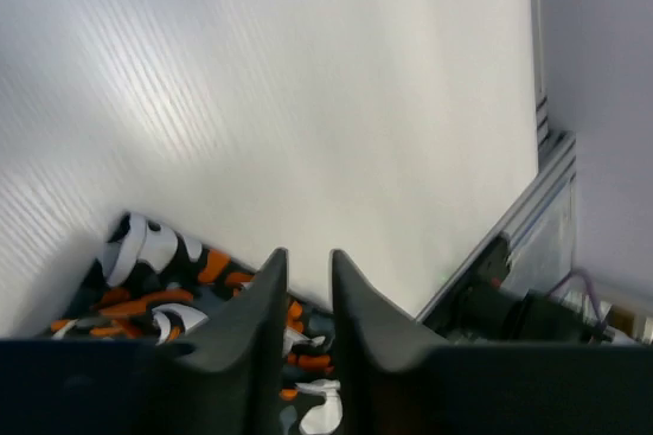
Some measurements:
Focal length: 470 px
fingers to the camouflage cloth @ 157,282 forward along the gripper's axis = 5.2 centimetres
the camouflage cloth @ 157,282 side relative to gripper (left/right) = left
